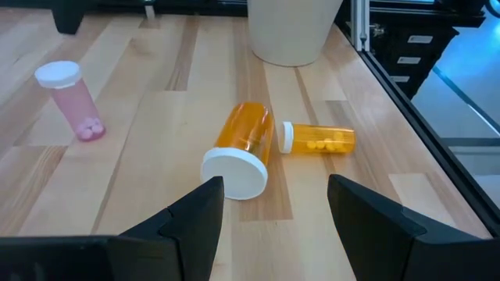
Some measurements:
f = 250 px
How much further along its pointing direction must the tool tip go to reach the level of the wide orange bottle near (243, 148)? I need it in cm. 5.9cm
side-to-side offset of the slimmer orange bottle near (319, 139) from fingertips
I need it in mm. 46mm to the right
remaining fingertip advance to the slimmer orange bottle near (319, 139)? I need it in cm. 10.4cm
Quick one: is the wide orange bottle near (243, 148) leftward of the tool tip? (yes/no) yes
